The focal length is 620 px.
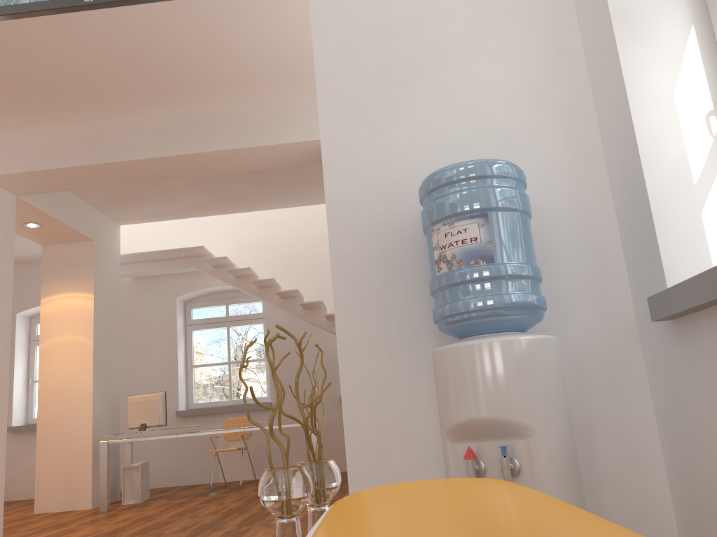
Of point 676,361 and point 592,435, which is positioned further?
point 592,435

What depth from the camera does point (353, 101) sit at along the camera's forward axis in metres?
2.59

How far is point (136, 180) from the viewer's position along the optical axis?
5.70 meters

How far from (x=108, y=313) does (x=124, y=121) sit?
296 centimetres

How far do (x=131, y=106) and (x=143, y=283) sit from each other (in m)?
4.45

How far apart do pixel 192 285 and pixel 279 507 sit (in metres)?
7.23

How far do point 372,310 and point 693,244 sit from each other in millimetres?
1131

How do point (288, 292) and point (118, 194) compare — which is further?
point (288, 292)

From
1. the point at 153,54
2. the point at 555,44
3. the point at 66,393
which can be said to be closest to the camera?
the point at 555,44

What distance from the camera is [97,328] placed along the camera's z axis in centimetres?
717

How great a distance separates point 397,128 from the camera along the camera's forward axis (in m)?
2.54

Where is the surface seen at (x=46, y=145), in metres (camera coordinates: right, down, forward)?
(-2.69, -1.06, 5.36)

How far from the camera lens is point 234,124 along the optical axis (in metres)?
5.30

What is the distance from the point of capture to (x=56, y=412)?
6873 mm

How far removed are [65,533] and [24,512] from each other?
2.46 m

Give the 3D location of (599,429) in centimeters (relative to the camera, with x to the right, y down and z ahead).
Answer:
(86, 58, 223)

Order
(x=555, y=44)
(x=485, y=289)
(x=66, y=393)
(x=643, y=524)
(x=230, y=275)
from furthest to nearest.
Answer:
(x=230, y=275) → (x=66, y=393) → (x=555, y=44) → (x=643, y=524) → (x=485, y=289)

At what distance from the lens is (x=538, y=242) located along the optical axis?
2398 mm

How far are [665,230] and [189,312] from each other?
815cm

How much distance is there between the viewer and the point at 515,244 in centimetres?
198

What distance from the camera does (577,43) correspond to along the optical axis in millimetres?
2580

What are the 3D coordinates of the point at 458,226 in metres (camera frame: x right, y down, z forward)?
(0.32, -0.13, 2.01)

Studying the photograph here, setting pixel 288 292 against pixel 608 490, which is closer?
pixel 608 490
